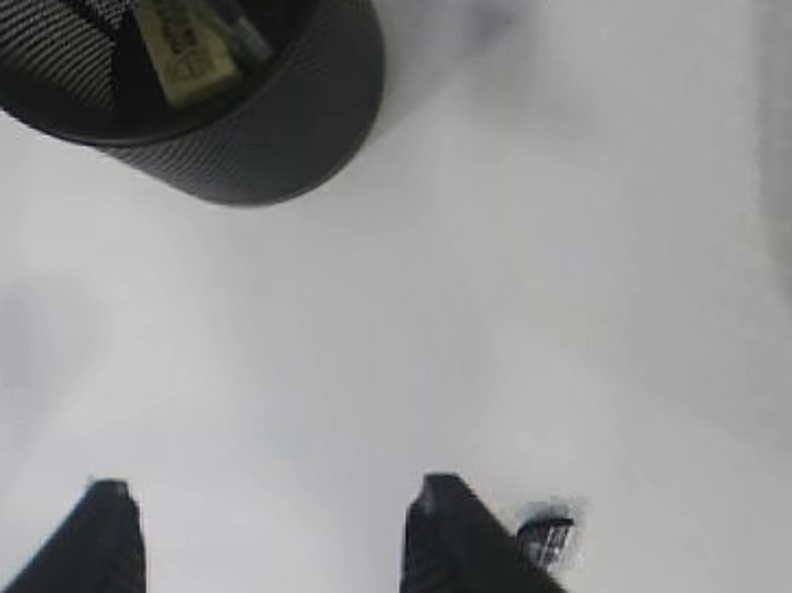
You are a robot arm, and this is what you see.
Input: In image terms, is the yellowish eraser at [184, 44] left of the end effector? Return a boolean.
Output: true
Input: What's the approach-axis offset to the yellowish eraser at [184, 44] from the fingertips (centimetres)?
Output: 20.0 centimetres in the pointing direction.
